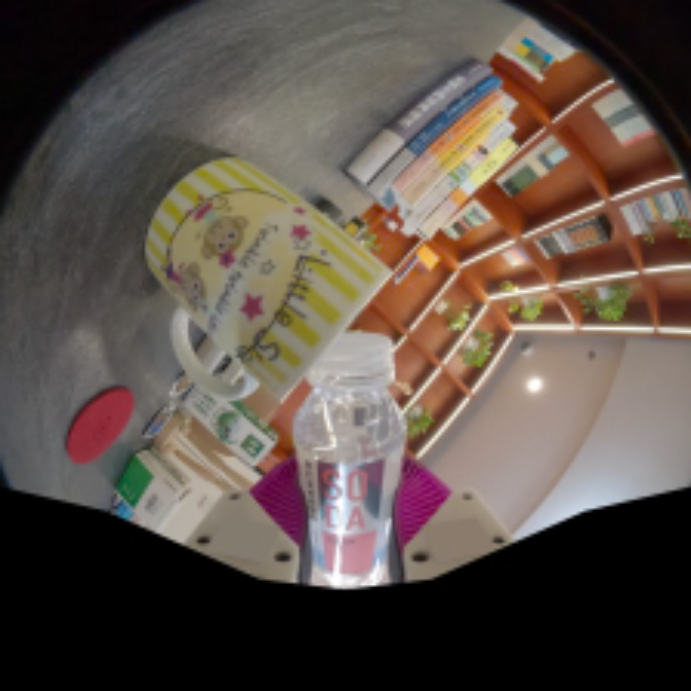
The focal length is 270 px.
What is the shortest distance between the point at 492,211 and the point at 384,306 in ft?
3.896

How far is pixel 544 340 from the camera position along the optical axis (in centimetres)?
187.3

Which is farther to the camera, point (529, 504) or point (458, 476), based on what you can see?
point (458, 476)

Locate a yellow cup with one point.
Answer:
(263, 254)

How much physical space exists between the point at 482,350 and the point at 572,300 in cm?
91.3

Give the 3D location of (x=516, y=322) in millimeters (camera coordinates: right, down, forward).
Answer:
(1534, -196, 2087)

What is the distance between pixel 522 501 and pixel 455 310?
167.3 cm

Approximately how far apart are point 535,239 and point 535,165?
0.463 meters

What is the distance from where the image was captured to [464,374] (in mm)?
2255

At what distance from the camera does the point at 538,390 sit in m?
1.685

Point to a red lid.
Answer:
(103, 424)

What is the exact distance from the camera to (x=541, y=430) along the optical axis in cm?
147.1

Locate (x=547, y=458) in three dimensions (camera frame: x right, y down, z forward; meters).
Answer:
(1.349, 0.769, 1.297)

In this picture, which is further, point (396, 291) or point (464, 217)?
point (396, 291)

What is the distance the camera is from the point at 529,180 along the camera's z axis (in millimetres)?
983

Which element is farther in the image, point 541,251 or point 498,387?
point 498,387

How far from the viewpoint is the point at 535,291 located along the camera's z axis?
152.8 cm

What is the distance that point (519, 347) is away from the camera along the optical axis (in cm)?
210.4

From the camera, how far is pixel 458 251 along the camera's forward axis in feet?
7.079

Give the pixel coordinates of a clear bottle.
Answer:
(350, 433)
